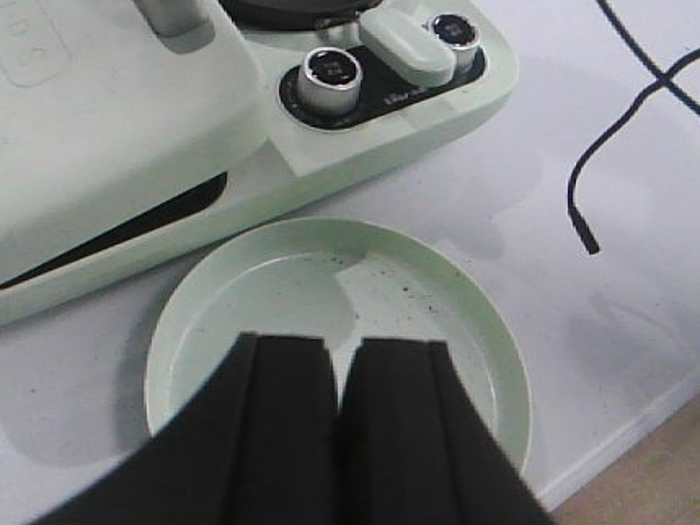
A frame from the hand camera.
Which one's nearer, the surface at (x=395, y=343) or the surface at (x=570, y=85)?
Answer:
The surface at (x=395, y=343).
Does the surface at (x=173, y=2) appear closer to the camera than the surface at (x=330, y=251) in this picture?
Answer:
Yes.
Compute the norm of the vector from the surface at (x=395, y=343) to the surface at (x=570, y=85). (Unit: millimeters)
Answer:
497 mm.
Tell me how far into the scene the surface at (x=56, y=30) sits, measured from the camera. (Unit: millimeters)
Answer:
340 mm.
How much further away from here is the surface at (x=624, y=255) than the surface at (x=111, y=167) (millimeters)?
Answer:
170 mm.
